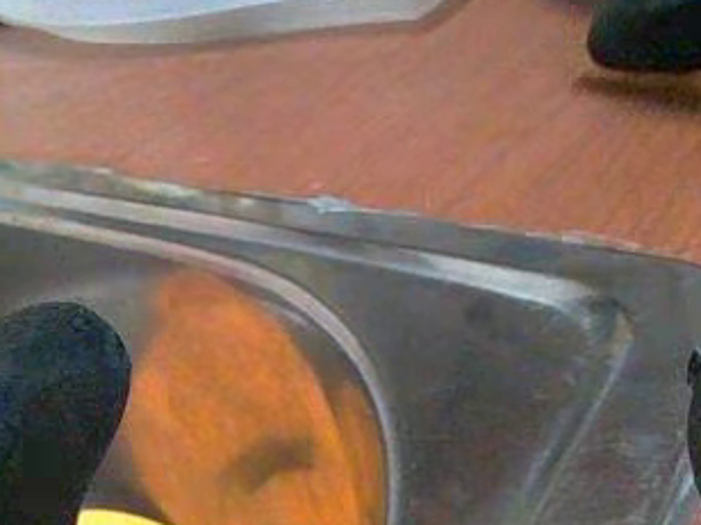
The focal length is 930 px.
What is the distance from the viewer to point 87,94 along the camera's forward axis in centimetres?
39.4

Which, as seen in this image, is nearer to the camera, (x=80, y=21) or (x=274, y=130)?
(x=274, y=130)

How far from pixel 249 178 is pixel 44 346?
20.5cm

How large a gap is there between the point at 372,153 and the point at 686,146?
0.298 ft

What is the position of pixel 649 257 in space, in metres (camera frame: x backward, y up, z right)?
(-0.200, 0.001, 0.065)

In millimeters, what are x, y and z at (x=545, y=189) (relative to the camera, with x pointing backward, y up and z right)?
(-245, 19, 51)

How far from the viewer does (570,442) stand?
15.8 centimetres

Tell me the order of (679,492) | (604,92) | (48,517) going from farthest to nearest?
(604,92) > (679,492) > (48,517)

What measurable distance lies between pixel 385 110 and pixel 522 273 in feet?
0.399

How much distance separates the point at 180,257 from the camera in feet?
0.820

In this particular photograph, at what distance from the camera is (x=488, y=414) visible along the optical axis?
0.170 m

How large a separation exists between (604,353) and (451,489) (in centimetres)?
4.4

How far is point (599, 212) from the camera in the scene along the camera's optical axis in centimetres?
23.0

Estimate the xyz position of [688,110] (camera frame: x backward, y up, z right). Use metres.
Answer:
(-0.264, 0.043, 0.096)

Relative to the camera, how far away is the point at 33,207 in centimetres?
29.5

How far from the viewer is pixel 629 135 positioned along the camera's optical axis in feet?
0.853

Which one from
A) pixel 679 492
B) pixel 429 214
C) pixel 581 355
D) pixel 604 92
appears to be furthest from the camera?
pixel 604 92

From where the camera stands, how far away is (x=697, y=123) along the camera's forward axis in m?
0.257

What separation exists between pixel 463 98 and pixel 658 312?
0.453ft

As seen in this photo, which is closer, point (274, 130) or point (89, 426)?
point (89, 426)

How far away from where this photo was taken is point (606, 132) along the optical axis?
0.264 m

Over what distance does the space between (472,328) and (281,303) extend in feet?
0.174

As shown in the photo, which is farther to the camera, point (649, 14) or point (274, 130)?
point (274, 130)
